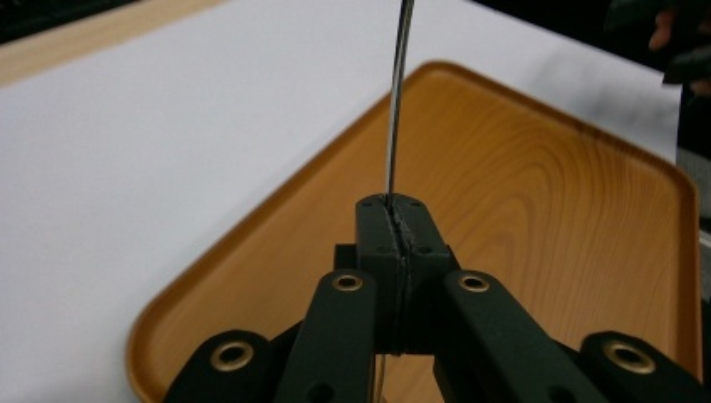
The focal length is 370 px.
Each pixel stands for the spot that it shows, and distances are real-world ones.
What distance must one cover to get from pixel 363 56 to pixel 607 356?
1.266 ft

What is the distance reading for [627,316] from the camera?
0.233 metres

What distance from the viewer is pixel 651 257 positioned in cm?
26.7

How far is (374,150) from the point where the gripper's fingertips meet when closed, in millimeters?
190

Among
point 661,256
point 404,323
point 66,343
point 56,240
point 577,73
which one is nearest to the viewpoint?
point 404,323

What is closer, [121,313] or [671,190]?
[121,313]

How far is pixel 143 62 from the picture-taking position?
1.099 feet

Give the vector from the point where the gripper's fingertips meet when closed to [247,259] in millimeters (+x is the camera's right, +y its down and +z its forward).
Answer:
(-75, 28, 108)

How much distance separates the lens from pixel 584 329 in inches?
8.76

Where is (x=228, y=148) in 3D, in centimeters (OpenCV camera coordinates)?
(-9.8, -4.1, 28.2)

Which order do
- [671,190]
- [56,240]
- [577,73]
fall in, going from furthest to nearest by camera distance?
[577,73]
[671,190]
[56,240]

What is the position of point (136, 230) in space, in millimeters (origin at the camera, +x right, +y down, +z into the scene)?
(-139, 18, 229)

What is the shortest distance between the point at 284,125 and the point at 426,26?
263 mm

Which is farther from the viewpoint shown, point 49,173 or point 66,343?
point 49,173

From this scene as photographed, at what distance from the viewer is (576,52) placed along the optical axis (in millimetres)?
465

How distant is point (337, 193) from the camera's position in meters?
0.264

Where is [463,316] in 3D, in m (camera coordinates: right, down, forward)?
(0.019, 0.020, 0.062)

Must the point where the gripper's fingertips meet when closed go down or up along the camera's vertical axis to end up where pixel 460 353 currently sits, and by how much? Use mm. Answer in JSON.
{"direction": "down", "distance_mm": 20}

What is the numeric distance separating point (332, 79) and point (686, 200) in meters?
0.329

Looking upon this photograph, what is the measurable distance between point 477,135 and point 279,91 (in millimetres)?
185

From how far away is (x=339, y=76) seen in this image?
364 mm

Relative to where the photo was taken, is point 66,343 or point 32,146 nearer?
point 66,343

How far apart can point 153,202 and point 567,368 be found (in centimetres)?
25.5

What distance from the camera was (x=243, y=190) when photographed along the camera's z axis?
259 millimetres

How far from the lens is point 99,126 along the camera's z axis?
279 mm

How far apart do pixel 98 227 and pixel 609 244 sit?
0.353 metres

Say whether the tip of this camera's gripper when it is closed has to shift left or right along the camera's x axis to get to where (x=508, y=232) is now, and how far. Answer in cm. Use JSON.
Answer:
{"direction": "right", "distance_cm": 10.1}
